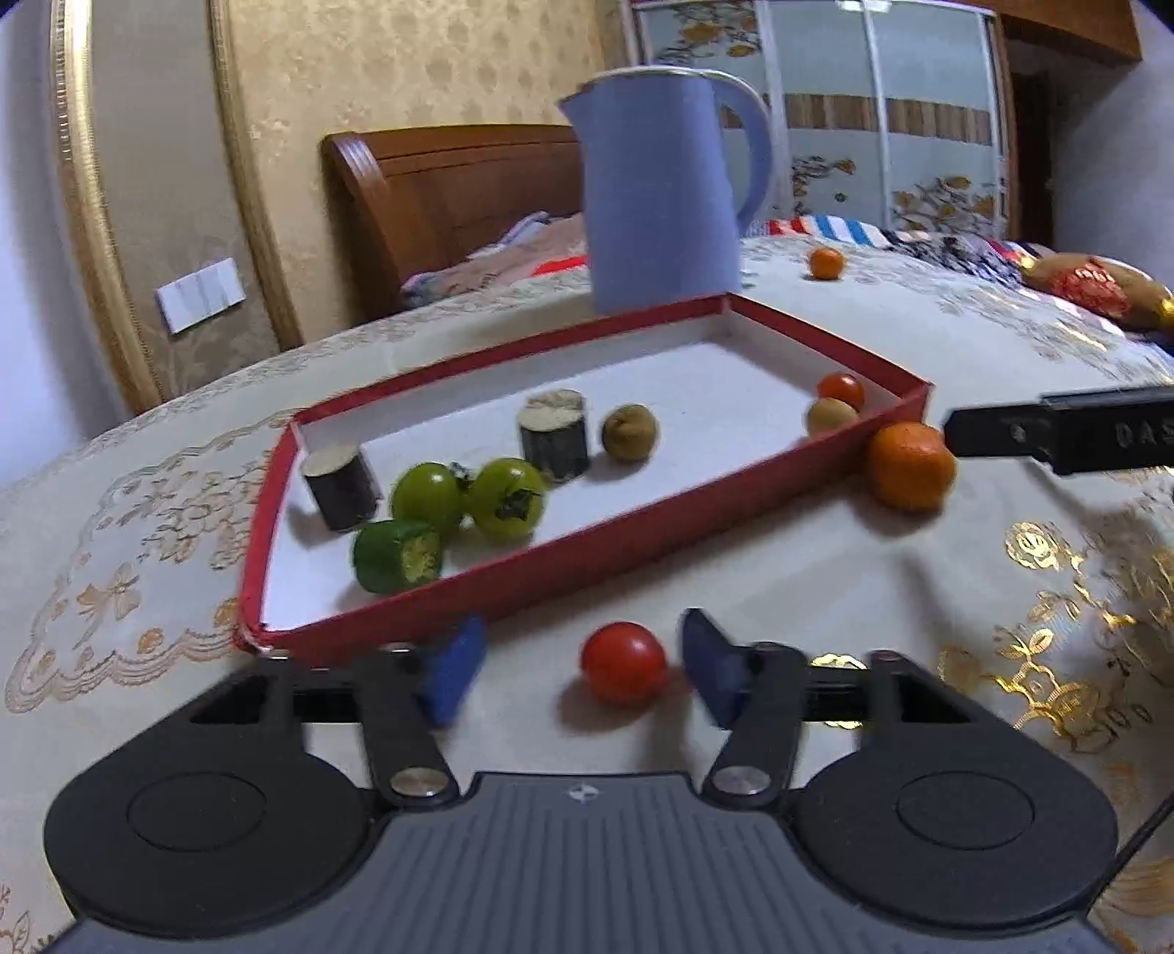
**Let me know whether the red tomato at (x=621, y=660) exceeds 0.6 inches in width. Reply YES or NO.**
YES

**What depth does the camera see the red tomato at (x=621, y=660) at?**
5.9 inches

